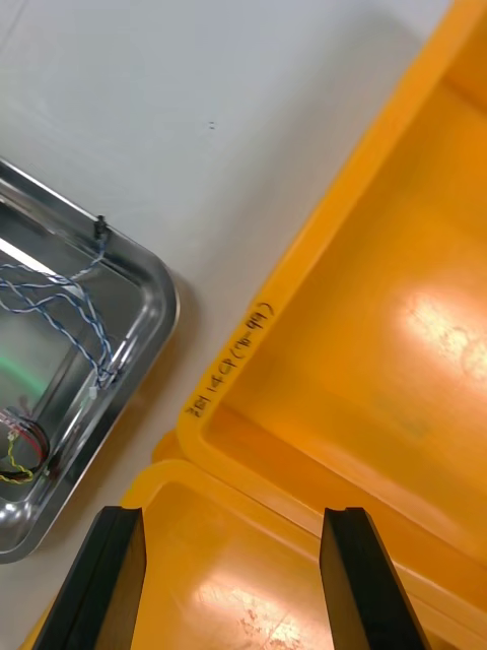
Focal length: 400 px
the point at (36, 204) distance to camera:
259 millimeters
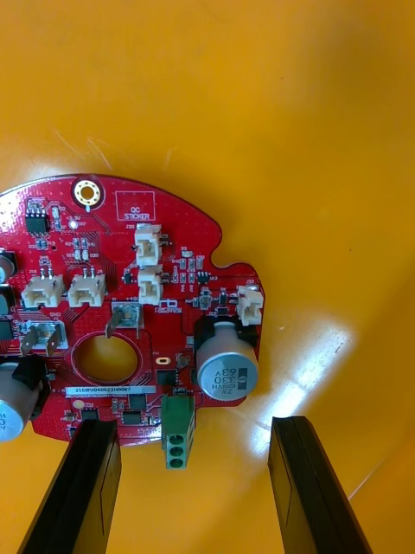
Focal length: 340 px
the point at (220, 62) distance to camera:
90 millimeters
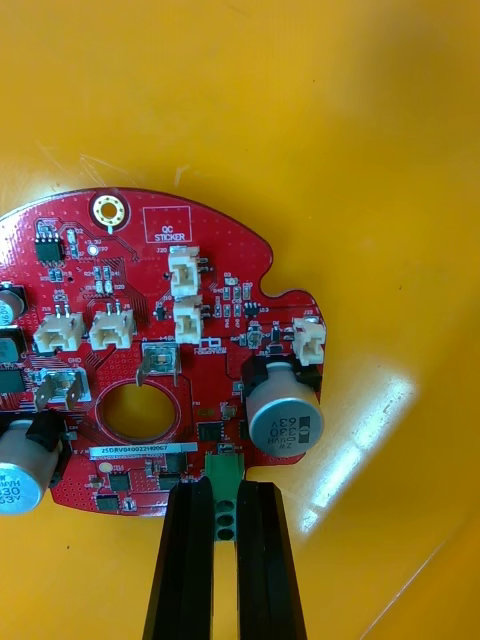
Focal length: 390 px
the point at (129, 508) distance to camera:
113 millimeters
